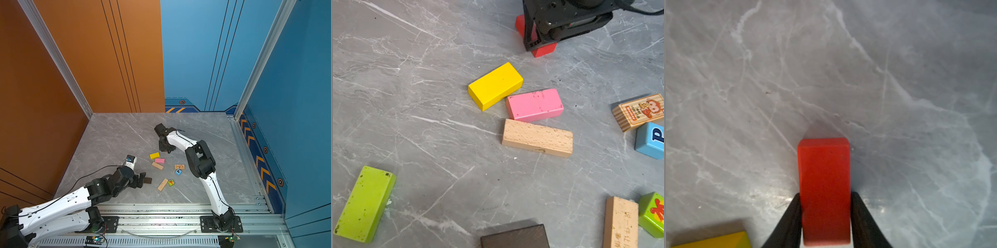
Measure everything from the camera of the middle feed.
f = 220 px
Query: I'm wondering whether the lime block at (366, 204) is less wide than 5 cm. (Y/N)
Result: Y.
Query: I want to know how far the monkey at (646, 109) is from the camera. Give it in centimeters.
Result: 26.3 cm.
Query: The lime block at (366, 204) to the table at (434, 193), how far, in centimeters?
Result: 6.1 cm.
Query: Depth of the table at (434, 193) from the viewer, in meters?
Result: 0.226 m.
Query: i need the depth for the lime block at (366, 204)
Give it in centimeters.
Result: 20.4 cm.
